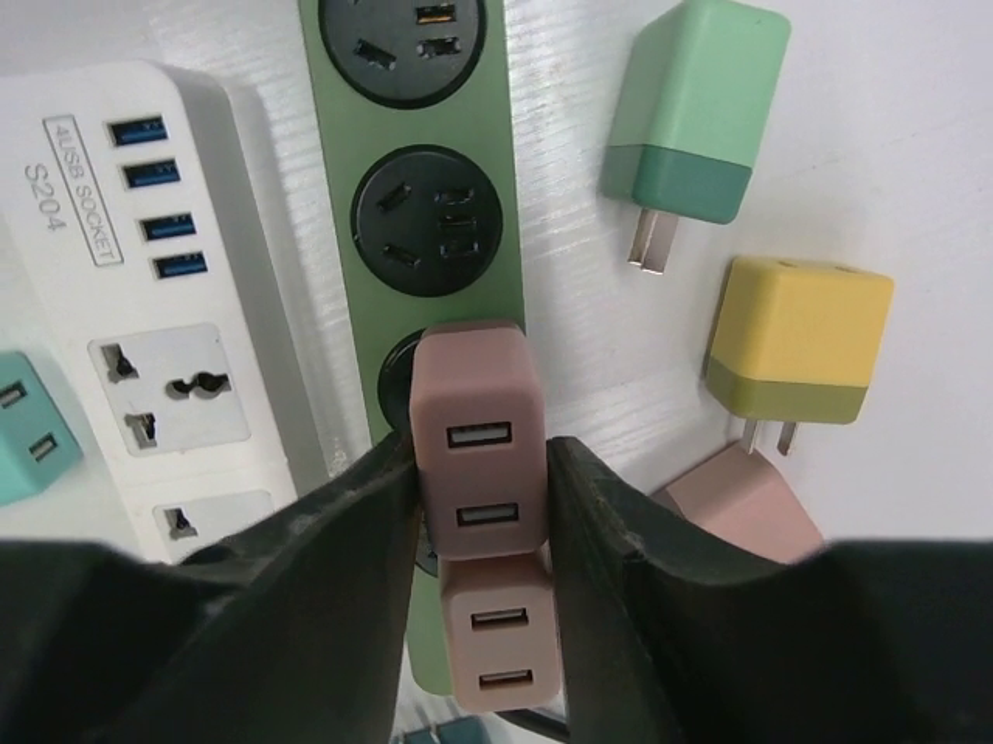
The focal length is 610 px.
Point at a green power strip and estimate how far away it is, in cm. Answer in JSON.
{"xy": [363, 130], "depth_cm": 14.0}
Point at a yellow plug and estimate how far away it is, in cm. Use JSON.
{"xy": [795, 349], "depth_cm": 16.9}
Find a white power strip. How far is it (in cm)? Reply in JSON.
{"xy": [129, 202], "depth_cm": 14.1}
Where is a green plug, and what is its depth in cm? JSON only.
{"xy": [705, 65], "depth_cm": 13.0}
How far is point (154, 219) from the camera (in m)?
0.144
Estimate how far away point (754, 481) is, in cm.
19.0
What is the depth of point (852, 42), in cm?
16.6
